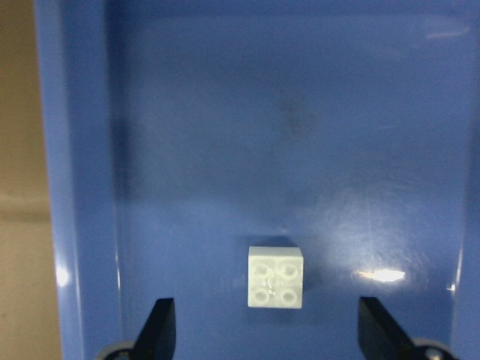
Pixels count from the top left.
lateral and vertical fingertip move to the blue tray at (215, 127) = Left: 3 centimetres, up: 8 centimetres
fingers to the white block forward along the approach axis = 6 centimetres
